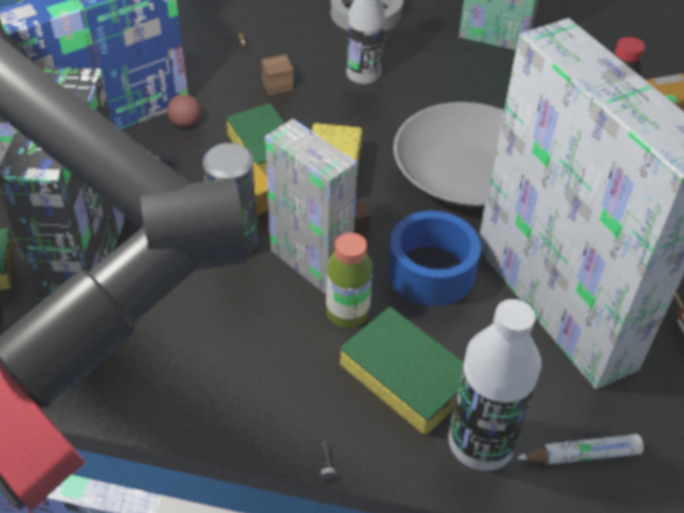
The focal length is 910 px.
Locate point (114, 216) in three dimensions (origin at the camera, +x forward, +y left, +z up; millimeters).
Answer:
(1020, 260, 46)

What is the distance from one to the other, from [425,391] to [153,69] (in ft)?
1.795

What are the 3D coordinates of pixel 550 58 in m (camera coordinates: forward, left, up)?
(0.807, -0.182, 0.174)

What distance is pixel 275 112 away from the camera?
1.154 metres

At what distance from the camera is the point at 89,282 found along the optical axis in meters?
0.536

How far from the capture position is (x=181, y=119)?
115.0 cm

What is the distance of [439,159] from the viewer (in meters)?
1.142

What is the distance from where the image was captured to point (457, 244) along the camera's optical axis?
1027 mm

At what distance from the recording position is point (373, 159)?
1.145m

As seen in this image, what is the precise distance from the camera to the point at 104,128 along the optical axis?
0.577 meters

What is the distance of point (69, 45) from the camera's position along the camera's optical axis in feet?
3.418

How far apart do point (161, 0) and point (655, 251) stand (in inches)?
25.15
